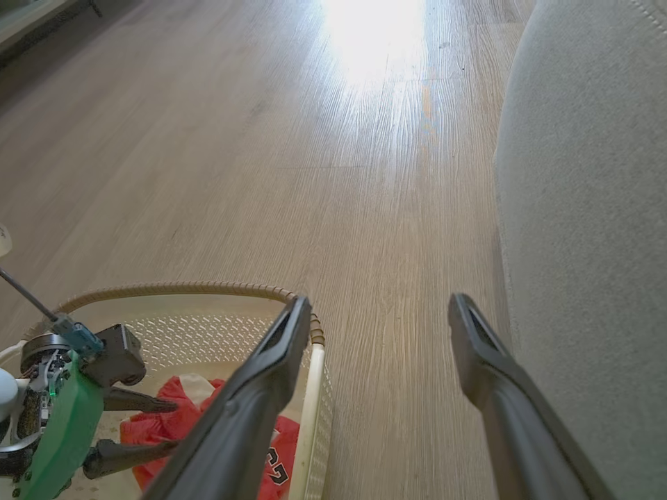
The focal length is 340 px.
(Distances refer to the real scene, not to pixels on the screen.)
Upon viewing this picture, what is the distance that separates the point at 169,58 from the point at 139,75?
11.3cm

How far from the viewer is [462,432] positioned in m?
0.347

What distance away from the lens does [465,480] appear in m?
0.322

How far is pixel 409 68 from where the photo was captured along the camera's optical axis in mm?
830

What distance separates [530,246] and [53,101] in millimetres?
1372

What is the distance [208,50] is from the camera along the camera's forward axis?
1.124m

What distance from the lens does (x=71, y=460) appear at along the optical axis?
226 millimetres

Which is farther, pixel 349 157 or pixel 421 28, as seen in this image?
pixel 421 28

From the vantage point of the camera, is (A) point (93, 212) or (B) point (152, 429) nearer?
(B) point (152, 429)

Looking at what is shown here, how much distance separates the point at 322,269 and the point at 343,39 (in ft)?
2.634

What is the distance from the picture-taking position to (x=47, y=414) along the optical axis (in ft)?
0.766

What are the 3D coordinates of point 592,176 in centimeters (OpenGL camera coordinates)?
(14.9, 4.3, -18.1)

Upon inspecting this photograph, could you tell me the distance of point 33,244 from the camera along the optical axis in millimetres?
692

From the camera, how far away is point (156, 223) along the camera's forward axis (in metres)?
0.650

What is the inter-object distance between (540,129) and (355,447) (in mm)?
354

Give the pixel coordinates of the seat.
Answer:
(661, 244)

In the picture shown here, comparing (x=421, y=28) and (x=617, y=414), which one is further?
(x=421, y=28)

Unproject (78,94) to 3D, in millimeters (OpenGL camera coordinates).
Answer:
(-758, 467, -1101)
